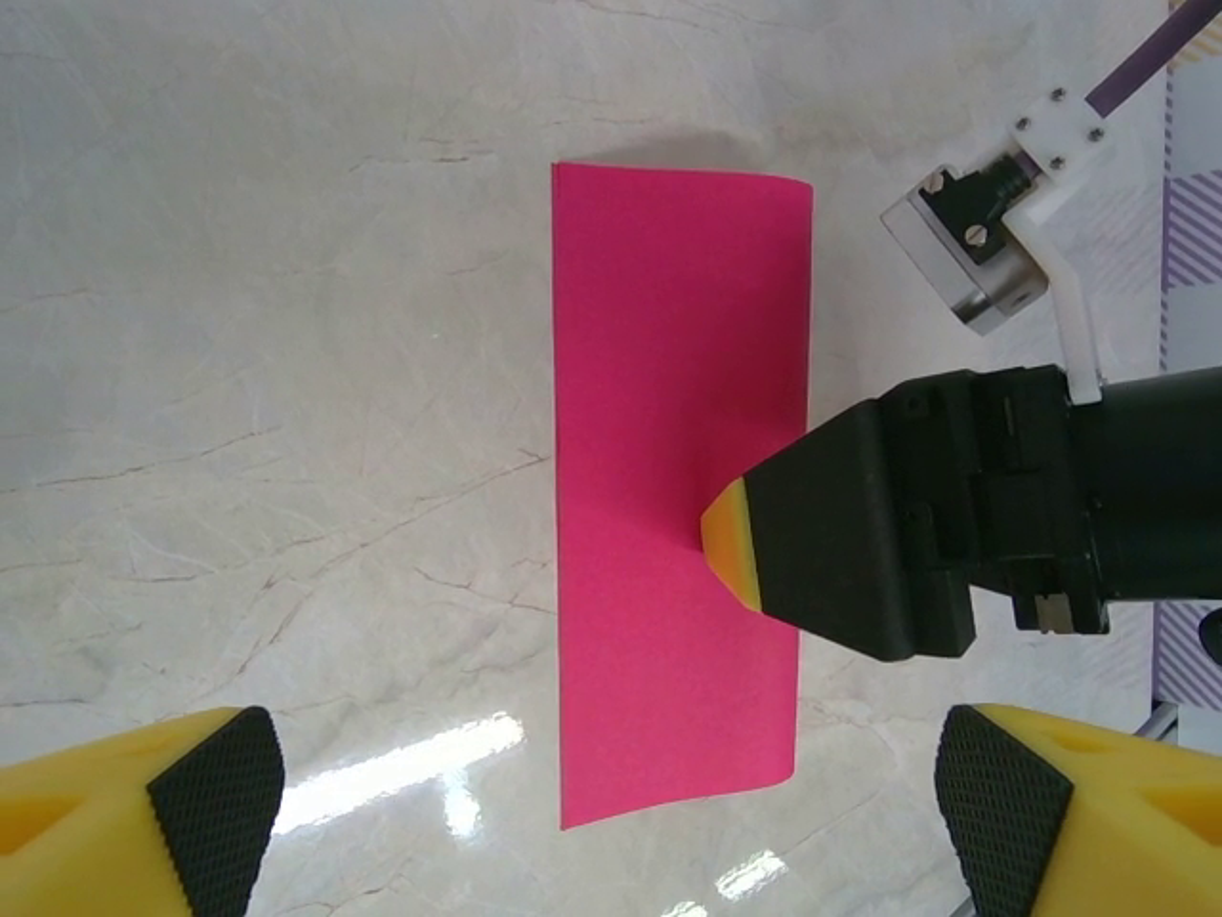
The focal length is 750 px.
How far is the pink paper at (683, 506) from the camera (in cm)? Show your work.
True span ≈ 20.4 cm
Edges: (683, 172), (683, 797)
Span in the image = 797 - 172 = 625 px
Distance = focal length × true span / span in the image = 750 × 20.4 / 625 = 24.5 cm
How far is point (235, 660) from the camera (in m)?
0.16
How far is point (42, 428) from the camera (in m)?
0.14
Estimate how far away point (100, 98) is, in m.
0.14
